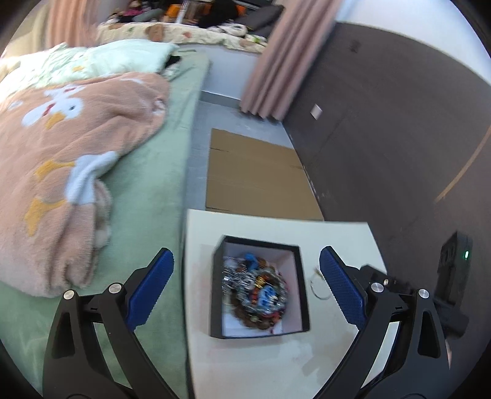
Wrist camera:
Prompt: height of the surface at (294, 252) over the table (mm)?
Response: It's 53 millimeters up.

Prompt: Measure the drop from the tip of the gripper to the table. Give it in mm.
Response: The tips are 133 millimeters up.

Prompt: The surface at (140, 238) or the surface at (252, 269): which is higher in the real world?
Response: The surface at (252, 269) is higher.

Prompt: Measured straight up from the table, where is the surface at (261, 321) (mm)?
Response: Its height is 26 millimeters.

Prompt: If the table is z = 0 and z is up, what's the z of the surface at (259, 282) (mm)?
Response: Its height is 27 millimeters.

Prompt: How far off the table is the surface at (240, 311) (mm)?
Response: It's 17 millimeters up.

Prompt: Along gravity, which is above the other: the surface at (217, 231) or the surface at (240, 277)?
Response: The surface at (240, 277) is higher.

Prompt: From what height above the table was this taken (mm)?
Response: The camera is at 248 millimeters.

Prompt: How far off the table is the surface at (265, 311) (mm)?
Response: Its height is 39 millimeters.

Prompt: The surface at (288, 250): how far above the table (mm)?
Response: It's 51 millimeters up.

